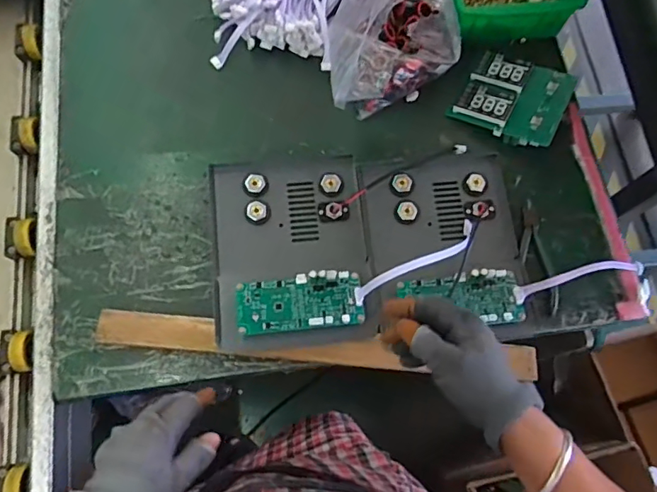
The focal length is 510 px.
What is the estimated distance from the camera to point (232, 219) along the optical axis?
0.615 meters

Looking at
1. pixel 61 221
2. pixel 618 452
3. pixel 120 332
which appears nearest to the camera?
pixel 120 332

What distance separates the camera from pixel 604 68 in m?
1.510

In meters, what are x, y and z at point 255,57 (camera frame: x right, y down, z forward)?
(-0.101, -0.259, 0.704)

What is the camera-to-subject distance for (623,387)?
1242 mm

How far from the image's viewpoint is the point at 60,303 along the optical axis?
0.596 meters

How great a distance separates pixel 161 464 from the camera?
38.3cm

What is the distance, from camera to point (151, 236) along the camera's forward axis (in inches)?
24.51

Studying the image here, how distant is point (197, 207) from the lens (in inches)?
24.86

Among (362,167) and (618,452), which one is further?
(618,452)

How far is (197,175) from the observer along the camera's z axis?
2.110 ft

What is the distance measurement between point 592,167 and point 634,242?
0.869 meters

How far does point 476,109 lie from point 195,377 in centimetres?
48.3

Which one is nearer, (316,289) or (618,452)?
(316,289)

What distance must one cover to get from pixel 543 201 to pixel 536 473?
0.389m

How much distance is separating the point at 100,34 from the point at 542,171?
63.3cm

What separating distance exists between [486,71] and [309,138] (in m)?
0.257

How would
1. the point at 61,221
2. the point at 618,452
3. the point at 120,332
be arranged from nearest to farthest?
1. the point at 120,332
2. the point at 61,221
3. the point at 618,452

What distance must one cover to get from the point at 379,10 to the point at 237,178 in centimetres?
25.3

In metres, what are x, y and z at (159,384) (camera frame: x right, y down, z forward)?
(-0.189, 0.155, 0.573)

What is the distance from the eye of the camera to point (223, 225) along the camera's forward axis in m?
0.613

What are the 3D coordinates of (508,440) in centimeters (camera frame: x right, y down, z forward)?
(12.9, 14.0, 36.8)
